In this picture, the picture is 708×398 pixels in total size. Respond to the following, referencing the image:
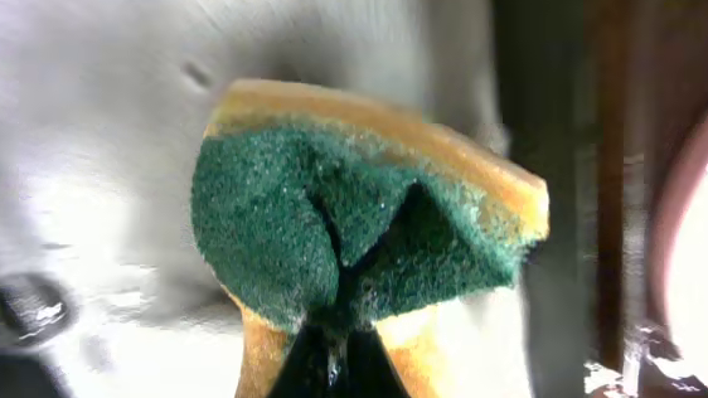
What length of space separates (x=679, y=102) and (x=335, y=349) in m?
0.137

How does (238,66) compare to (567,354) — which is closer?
(238,66)

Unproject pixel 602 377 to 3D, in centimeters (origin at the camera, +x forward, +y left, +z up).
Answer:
(17.5, -10.4, -7.5)

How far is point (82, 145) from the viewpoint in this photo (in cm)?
12.1

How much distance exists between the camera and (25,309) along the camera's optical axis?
0.140 meters

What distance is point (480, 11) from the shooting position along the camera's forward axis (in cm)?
11.5

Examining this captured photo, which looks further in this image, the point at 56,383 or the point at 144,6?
the point at 56,383

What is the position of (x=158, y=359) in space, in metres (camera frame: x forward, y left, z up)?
(0.155, 0.075, -0.061)

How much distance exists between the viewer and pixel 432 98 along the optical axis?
12.4 cm

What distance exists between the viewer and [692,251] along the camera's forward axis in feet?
0.505

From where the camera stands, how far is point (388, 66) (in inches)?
4.70

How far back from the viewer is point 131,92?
0.116 m

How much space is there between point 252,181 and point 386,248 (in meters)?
0.032

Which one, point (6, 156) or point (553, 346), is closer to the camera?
point (6, 156)

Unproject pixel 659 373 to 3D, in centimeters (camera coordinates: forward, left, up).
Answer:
(17.8, -13.1, -7.5)

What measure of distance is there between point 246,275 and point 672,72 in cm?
14.3

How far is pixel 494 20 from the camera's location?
116 millimetres

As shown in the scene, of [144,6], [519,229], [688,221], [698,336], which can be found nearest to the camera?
[519,229]

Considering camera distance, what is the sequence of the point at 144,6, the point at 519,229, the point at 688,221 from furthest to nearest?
the point at 688,221, the point at 144,6, the point at 519,229

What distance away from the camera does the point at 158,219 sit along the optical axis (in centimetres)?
13.3

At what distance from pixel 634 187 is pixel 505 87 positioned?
61mm

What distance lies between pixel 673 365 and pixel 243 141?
202mm
